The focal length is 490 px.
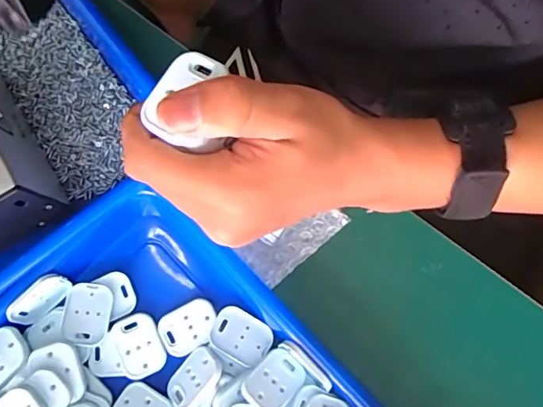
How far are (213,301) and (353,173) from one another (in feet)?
0.478

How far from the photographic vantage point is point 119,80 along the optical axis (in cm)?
35.1

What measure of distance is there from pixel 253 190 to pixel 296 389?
16.0 cm

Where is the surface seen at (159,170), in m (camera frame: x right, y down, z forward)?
(-0.047, -0.014, 0.205)

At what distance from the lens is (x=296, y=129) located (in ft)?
0.686

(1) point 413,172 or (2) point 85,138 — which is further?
(2) point 85,138

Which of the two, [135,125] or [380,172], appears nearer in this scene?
[135,125]

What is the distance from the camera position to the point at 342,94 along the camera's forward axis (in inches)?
14.57

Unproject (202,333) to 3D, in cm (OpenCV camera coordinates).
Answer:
(-4.6, 8.7, 32.7)

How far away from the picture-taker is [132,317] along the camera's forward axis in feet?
1.066

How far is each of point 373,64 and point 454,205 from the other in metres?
0.115

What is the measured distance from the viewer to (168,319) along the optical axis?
0.327m

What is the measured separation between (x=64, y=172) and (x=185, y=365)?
6.25 inches

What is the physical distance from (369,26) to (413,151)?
0.108 meters

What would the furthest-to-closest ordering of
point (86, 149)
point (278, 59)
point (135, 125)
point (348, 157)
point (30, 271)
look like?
point (278, 59)
point (86, 149)
point (30, 271)
point (348, 157)
point (135, 125)

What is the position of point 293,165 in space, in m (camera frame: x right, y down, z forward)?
(0.010, -0.016, 0.213)

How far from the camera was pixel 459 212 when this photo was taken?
25.7cm

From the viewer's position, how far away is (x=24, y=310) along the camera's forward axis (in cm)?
31.4

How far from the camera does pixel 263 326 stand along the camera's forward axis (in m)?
0.326

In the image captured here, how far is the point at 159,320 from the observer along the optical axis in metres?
0.327

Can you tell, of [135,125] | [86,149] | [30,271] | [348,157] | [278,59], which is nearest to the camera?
[135,125]

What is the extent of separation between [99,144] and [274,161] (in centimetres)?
18.4

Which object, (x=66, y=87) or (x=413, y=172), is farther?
(x=66, y=87)
